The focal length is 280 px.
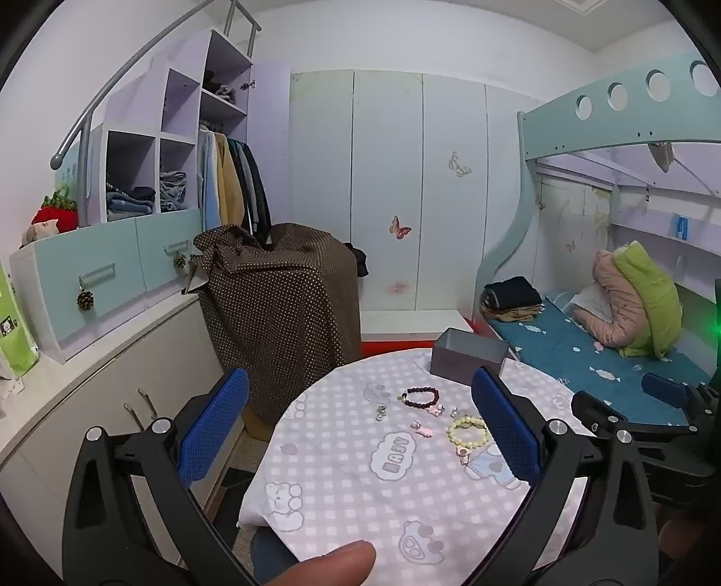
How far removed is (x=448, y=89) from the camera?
4.119 ft

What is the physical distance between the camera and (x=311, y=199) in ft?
4.898

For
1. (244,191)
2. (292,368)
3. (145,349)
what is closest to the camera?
(145,349)

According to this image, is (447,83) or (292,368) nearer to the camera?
(292,368)

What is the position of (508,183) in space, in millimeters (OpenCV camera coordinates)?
(884, -639, 1408)

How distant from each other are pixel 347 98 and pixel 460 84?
2.264 feet

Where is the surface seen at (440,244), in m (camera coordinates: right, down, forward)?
(0.465, -0.267, 1.550)

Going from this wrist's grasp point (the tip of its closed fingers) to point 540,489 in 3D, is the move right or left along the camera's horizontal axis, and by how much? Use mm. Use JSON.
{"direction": "right", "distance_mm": 42}

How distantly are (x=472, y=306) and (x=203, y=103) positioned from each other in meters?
1.886

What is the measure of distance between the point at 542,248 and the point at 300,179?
1567mm

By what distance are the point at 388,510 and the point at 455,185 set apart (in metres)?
1.552

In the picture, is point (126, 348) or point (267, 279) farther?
point (267, 279)

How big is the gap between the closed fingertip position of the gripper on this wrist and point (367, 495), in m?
0.270

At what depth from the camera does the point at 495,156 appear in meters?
1.364

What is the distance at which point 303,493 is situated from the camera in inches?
10.98

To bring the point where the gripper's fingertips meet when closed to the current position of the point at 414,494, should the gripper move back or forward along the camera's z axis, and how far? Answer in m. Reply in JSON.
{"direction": "forward", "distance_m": 0.146}

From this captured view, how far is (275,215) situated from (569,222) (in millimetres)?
1884

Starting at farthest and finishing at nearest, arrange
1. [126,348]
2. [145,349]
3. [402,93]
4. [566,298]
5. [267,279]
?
[566,298], [402,93], [267,279], [145,349], [126,348]

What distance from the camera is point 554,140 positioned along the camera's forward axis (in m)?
0.979

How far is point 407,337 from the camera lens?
1386 millimetres

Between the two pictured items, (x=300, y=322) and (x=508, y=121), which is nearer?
(x=300, y=322)

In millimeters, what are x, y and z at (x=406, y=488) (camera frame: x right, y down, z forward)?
(58, 256, 286)

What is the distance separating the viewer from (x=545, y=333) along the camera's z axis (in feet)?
3.925

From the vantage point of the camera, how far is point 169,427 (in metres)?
0.061

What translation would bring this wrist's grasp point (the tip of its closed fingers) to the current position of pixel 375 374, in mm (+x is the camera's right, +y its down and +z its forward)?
(30, 137, 413)

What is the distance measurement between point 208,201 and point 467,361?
1.057 m

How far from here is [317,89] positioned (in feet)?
4.202
